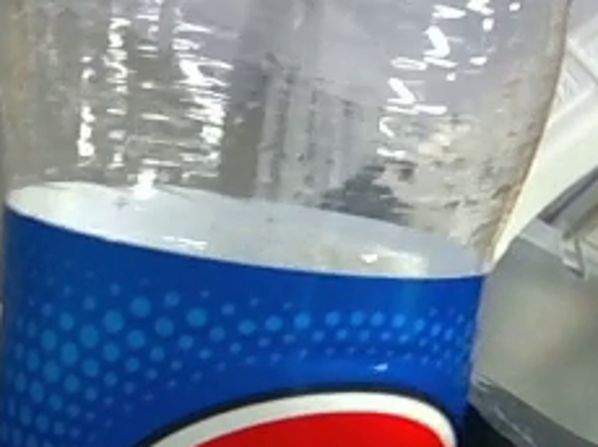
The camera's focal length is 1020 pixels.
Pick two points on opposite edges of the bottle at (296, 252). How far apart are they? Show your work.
Actual size ≈ 5.4 cm
Endpoints: (2, 228), (487, 268)
Apparent size = √((487 - 2)² + (268 - 228)²) = 487 px
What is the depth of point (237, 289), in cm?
9.9
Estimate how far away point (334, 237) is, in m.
0.10
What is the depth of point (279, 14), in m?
0.10
